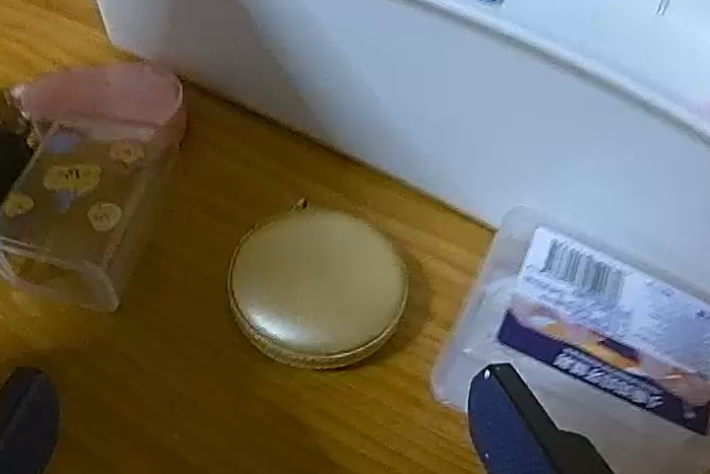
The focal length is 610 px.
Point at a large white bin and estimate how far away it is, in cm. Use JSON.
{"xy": [652, 89], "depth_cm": 13.0}
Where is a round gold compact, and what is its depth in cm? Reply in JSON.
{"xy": [318, 285], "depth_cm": 17.8}
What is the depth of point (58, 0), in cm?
31.6
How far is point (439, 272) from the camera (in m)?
0.200
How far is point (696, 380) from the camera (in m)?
0.133
